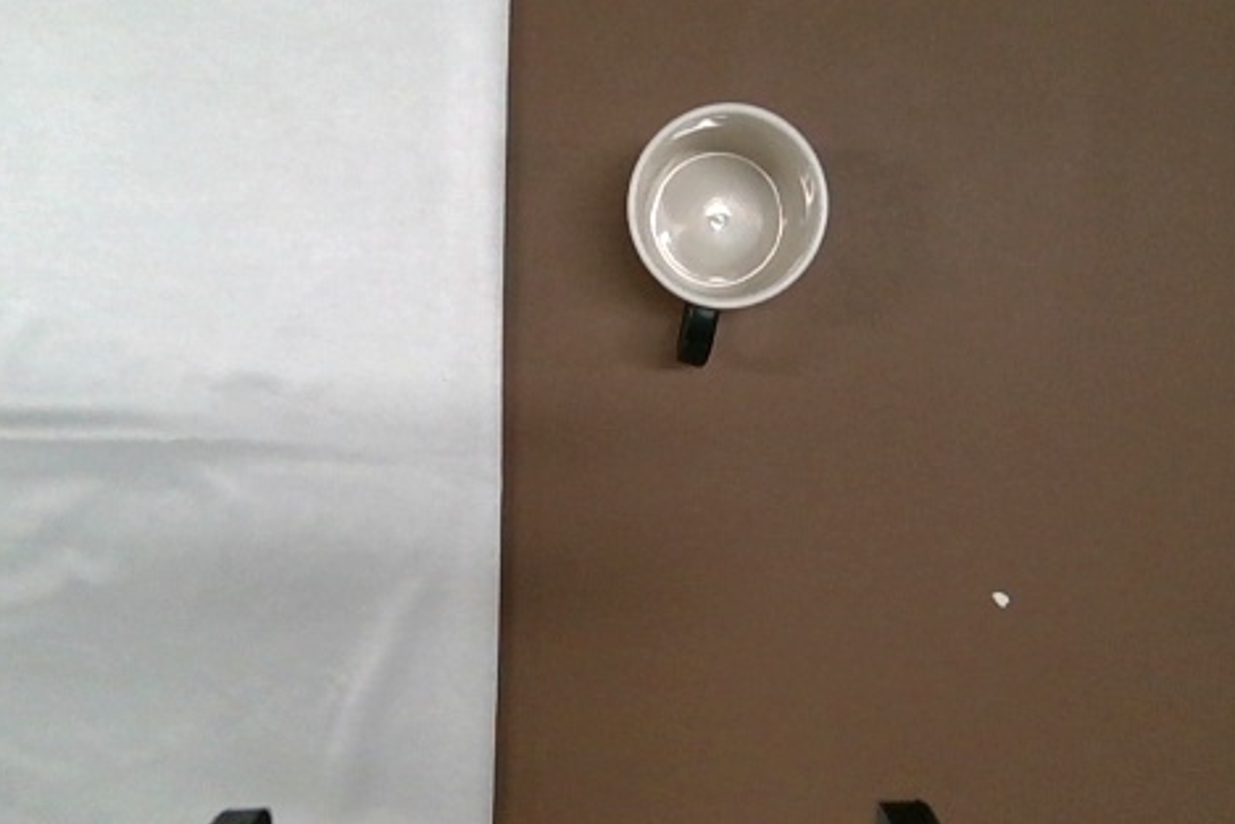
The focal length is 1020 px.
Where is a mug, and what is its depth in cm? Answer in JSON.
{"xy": [730, 182], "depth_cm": 55.6}
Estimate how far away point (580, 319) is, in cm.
57.6
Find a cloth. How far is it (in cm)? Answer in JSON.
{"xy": [151, 96], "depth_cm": 56.1}
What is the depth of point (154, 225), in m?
0.571
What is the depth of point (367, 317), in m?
0.576
